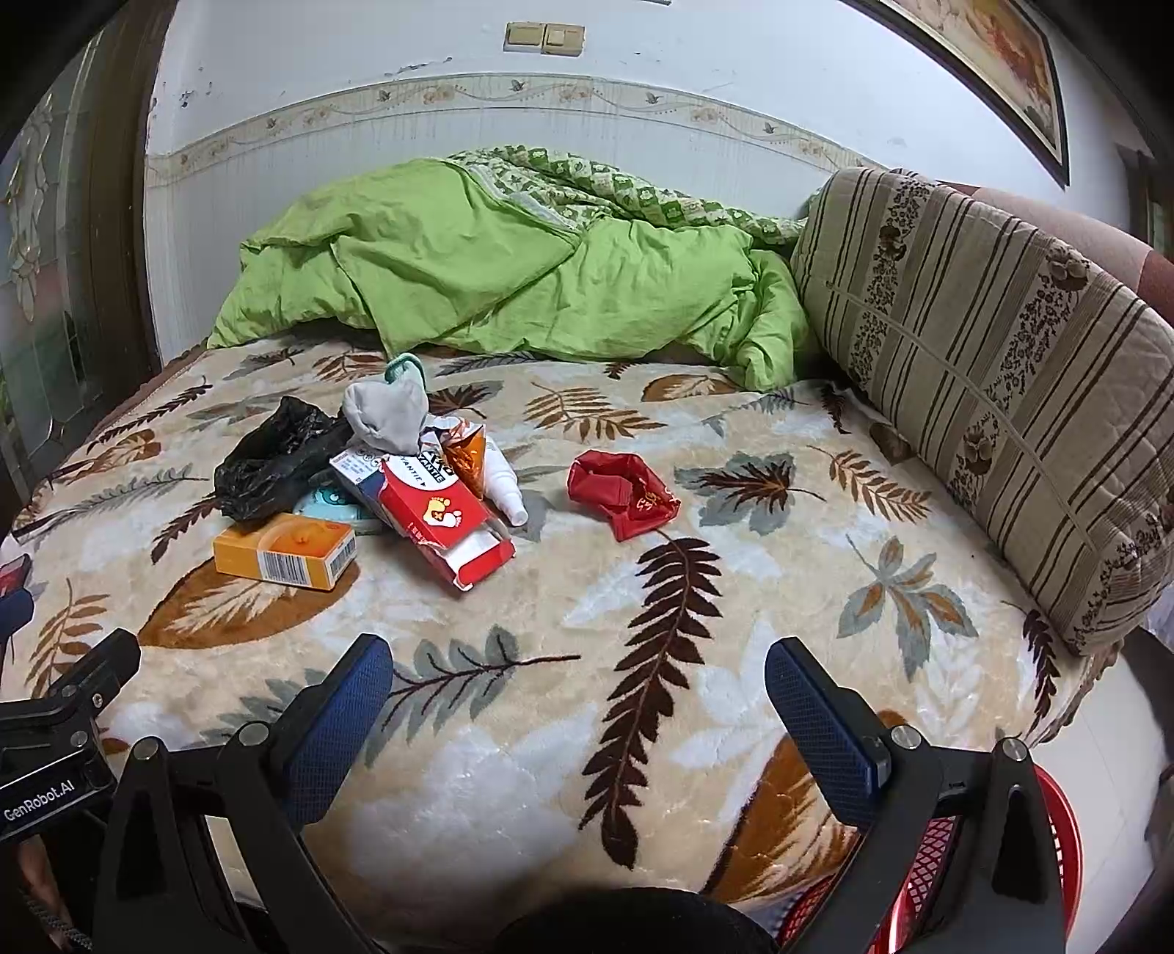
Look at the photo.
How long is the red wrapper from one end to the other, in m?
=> 0.078 m
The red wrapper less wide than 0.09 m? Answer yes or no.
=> yes
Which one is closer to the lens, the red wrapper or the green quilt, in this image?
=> the red wrapper
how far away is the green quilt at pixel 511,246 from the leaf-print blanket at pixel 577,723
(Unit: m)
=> 0.658 m
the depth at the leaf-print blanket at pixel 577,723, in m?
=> 0.204 m
